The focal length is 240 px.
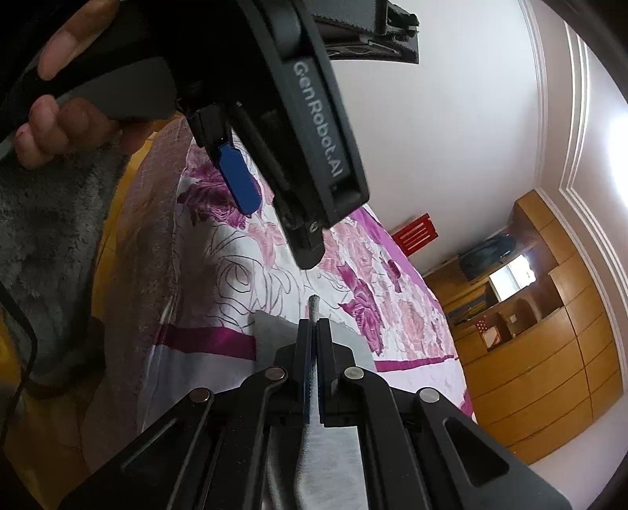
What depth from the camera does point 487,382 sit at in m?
1.940

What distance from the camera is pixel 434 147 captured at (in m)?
1.585

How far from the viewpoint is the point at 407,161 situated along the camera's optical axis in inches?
66.30

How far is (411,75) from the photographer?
1075 mm

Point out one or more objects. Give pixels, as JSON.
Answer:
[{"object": "grey pants", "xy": [314, 304]}, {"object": "grey rug", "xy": [39, 235]}]

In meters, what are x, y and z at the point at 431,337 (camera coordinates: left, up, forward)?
(-0.320, -0.202, 0.579)

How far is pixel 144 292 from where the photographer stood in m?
0.147

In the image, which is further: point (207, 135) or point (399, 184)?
point (399, 184)

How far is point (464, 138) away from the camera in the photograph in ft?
4.976

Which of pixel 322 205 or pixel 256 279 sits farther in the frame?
pixel 256 279

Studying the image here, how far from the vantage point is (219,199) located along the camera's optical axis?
0.577 feet

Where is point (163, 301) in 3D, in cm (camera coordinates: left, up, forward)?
(10.2, -2.6, 14.1)

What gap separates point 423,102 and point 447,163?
0.669m

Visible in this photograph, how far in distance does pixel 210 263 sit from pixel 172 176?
12.4 cm

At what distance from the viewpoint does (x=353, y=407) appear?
67 mm

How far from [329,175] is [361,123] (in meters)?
1.594

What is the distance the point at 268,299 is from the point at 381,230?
22.26 inches
